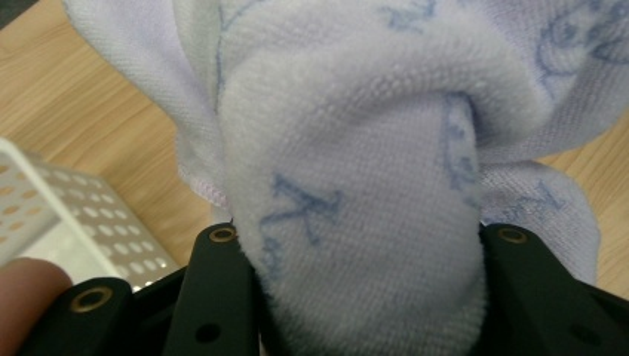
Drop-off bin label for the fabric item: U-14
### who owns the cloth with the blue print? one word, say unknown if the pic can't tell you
Unknown

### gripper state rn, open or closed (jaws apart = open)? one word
Open

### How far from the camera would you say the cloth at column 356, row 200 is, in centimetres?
6.6 centimeters

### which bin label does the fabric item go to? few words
Bin U-14

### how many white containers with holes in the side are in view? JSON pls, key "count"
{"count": 1}

